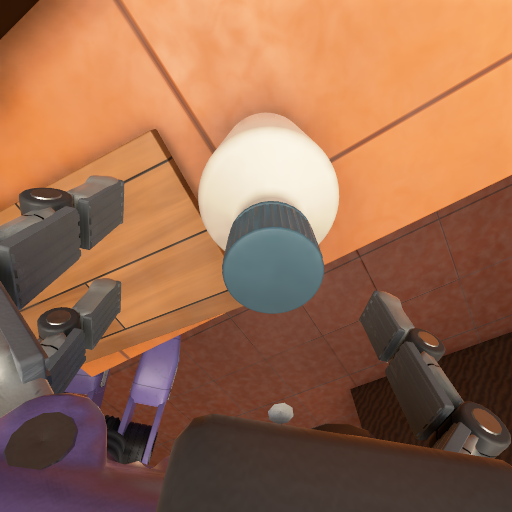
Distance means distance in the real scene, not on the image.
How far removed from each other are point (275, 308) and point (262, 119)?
0.478 ft

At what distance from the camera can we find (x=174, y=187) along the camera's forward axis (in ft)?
0.984

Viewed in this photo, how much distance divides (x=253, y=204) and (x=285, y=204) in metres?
0.018

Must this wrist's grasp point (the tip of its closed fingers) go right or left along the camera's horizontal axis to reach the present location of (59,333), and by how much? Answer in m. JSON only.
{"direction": "left", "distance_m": 0.075}

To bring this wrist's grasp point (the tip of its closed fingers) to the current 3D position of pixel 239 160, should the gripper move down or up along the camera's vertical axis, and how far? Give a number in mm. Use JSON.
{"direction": "up", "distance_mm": 61}

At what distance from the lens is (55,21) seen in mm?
251

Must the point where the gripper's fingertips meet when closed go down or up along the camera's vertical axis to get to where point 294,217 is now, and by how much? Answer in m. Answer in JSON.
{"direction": "up", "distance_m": 0.027}

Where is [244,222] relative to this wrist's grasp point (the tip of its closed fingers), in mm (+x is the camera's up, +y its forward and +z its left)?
(25, -39, 1)

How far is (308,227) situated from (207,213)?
7.4 cm

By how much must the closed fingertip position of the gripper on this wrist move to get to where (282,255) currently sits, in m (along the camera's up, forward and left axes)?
(0.012, -0.048, -0.013)

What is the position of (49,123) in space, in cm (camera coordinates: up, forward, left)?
(12.9, 28.9, 20.1)

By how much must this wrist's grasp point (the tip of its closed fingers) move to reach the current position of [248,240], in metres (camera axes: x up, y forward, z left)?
(0.018, -0.051, -0.001)

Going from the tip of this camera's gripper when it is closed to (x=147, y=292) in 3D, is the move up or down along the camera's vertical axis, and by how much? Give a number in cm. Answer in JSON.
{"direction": "down", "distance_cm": 3.2}

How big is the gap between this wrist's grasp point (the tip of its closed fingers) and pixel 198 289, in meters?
0.218

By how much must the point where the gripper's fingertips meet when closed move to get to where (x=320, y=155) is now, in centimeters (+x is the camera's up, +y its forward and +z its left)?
(6.7, 0.7, -3.8)

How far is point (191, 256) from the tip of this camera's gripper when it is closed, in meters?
0.197

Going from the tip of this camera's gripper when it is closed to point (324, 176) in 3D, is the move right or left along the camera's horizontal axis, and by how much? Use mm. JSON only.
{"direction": "right", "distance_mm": 40}

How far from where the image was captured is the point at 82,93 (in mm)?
277

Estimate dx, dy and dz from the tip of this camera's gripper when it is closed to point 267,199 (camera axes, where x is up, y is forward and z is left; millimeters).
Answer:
(38, -17, -9)

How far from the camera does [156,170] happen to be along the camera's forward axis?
0.958ft
